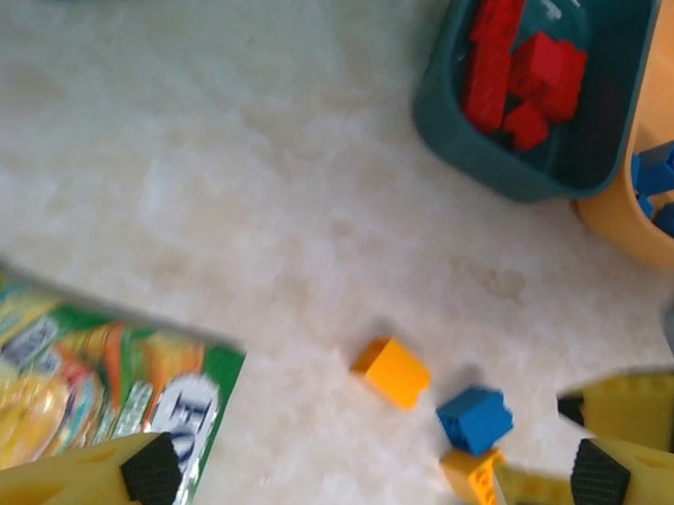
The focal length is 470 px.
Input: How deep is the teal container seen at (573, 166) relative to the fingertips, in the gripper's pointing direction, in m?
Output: Approx. 0.325 m.
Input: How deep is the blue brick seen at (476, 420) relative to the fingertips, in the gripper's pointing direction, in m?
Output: Approx. 0.183 m.
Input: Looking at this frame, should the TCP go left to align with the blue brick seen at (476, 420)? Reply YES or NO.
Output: NO
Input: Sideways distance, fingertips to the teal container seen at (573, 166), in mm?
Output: My estimate is 165 mm to the right.
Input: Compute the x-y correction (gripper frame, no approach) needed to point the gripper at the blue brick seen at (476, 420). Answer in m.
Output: Move 0.071 m to the right and 0.153 m down.
